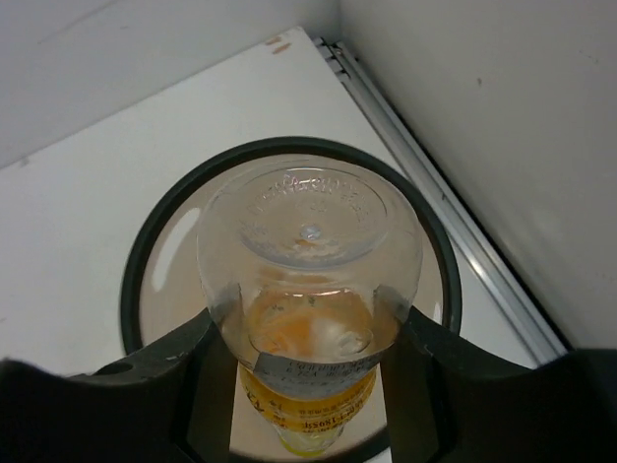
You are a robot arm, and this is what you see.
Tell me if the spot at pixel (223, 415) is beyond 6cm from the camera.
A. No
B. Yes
B
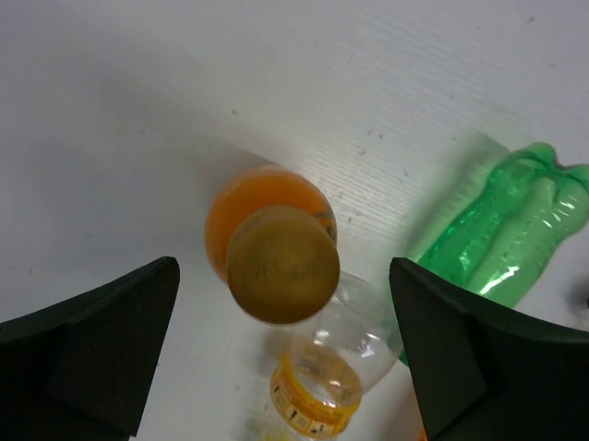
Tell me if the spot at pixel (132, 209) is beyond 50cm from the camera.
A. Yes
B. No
B
